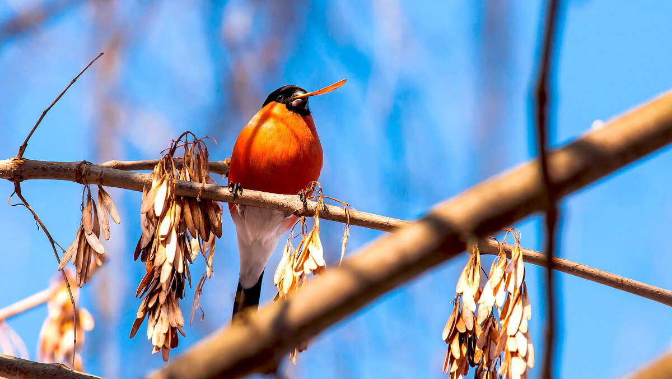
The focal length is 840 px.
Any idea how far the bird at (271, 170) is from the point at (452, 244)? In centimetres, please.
29.4
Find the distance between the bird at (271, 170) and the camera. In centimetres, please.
49.8
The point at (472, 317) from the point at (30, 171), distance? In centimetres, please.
20.7
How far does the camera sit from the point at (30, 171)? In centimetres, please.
37.8
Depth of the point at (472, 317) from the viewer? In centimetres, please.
34.3
